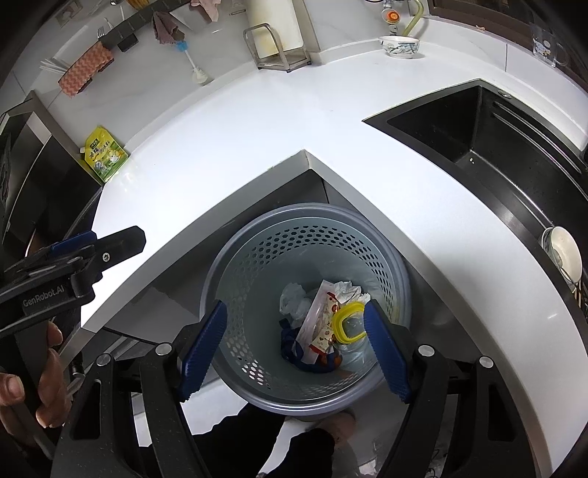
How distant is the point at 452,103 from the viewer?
0.925 feet

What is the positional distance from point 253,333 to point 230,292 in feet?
0.29

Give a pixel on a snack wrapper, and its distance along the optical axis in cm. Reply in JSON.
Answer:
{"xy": [320, 324], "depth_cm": 42.4}

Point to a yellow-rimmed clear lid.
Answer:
(349, 322)

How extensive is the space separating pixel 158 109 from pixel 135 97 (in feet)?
0.32

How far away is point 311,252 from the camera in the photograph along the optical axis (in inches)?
15.27

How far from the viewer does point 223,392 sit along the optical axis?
2.902 ft

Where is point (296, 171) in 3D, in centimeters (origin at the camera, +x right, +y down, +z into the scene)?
(0.1, -10.6, 29.0)

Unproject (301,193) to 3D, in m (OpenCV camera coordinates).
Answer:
(0.009, -0.086, 0.334)

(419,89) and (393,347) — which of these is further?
(419,89)

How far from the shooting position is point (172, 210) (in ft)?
0.96

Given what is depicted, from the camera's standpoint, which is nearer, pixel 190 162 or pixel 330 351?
pixel 190 162

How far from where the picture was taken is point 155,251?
26.2 cm

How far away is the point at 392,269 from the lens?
237mm

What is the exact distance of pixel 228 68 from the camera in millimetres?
548

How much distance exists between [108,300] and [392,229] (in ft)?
1.32

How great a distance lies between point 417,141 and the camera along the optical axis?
8.79 inches

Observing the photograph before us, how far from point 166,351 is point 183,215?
0.803 ft

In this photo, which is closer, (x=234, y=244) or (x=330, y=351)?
(x=234, y=244)
